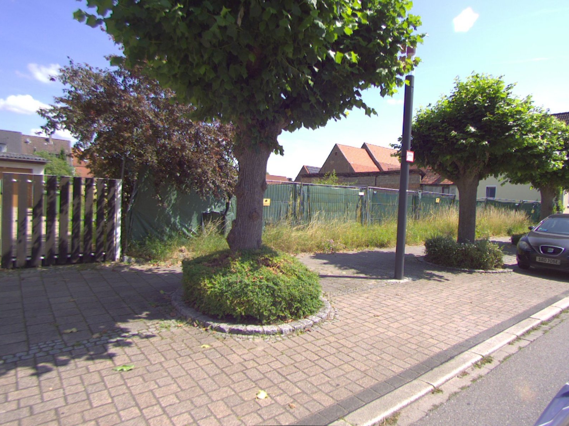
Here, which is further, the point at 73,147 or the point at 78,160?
the point at 78,160

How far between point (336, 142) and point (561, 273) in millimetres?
48285

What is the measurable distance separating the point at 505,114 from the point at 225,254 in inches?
266

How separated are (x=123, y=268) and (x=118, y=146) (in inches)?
88.7

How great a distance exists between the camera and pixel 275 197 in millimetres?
10916

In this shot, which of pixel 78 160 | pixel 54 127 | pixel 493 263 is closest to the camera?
pixel 54 127

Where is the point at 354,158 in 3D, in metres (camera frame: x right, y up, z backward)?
(10.90, 8.19, -54.68)

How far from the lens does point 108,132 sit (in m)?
6.97

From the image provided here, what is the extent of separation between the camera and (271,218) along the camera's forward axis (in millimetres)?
10863

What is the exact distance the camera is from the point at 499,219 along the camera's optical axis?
17.8 m

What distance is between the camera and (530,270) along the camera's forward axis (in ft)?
27.5

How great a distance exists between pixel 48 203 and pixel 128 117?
7.34ft

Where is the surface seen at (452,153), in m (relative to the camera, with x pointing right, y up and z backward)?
(4.05, 1.37, -8.37)

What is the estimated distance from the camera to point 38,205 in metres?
6.08

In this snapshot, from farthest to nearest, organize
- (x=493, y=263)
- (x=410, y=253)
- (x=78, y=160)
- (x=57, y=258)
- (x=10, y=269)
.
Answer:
(x=410, y=253) > (x=493, y=263) > (x=78, y=160) > (x=57, y=258) > (x=10, y=269)

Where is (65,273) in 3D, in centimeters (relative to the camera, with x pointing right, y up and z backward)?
(-357, -95, -589)

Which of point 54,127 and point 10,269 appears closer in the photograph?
point 10,269

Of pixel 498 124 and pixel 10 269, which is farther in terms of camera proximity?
pixel 498 124

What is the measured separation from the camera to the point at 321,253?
9.31 meters

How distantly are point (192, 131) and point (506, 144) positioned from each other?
697 cm

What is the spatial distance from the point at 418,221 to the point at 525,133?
28.4 ft

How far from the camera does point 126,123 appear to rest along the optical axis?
7.53 metres

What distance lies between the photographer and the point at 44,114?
771cm
